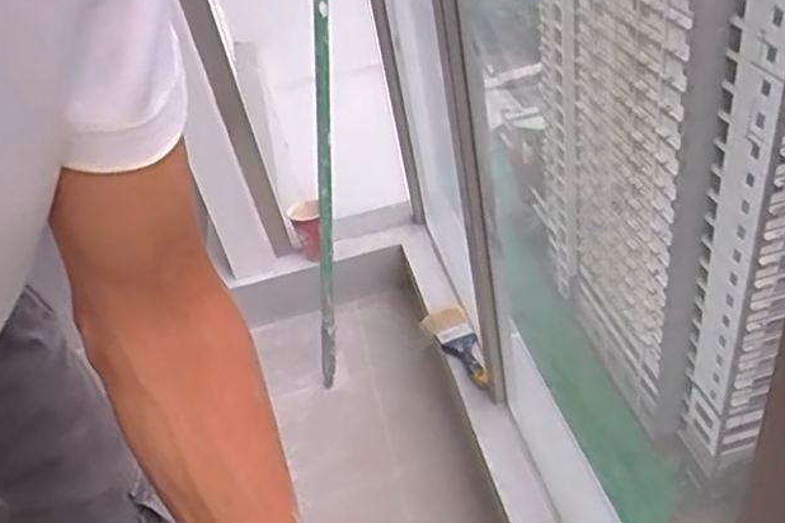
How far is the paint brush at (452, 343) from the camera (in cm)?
134.5
